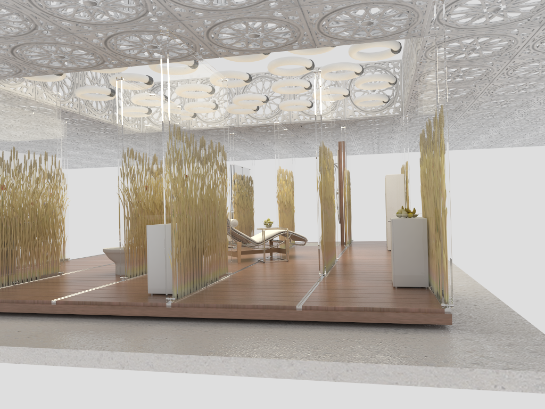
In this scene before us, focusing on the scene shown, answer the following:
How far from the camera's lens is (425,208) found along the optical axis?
5128 mm

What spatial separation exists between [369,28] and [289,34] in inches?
37.2

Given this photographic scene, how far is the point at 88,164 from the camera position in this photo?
18.5 meters

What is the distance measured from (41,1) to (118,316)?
3032mm

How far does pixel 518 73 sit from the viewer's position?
23.0ft

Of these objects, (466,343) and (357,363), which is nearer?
(357,363)

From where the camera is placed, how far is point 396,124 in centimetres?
1123

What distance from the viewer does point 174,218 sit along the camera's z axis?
4538 mm

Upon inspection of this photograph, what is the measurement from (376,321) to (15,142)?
486cm

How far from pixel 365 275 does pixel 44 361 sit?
12.3 feet

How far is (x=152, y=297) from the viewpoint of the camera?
15.7ft

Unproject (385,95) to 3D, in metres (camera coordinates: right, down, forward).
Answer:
(2.44, -2.37, 10.25)

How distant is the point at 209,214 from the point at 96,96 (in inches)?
189

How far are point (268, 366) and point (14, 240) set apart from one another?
416 cm

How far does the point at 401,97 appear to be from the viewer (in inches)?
400

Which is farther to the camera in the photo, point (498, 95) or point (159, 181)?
point (498, 95)

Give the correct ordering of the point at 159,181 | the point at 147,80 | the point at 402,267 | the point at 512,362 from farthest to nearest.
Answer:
the point at 147,80, the point at 159,181, the point at 402,267, the point at 512,362

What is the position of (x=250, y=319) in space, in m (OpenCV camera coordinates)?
(-0.19, 1.03, 4.24)

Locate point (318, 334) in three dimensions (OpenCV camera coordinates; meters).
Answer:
(0.38, 1.06, 3.86)

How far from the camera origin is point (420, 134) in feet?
18.1

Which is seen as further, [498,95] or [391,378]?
[498,95]

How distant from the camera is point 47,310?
4.71 metres

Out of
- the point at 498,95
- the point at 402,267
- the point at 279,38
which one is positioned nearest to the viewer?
the point at 402,267
